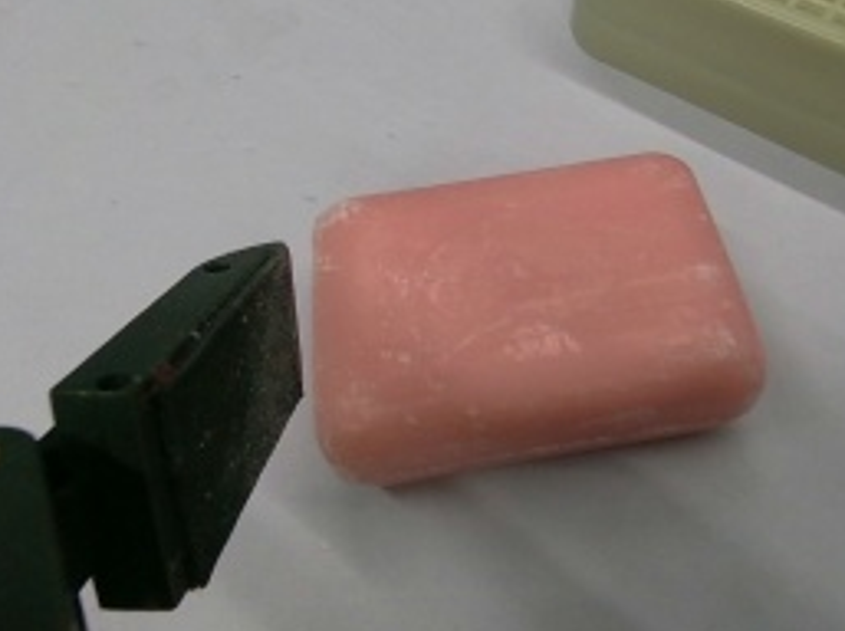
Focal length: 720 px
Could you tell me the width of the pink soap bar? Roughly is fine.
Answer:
52 mm.
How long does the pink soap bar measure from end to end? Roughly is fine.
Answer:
74 mm.
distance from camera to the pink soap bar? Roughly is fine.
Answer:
120 mm.
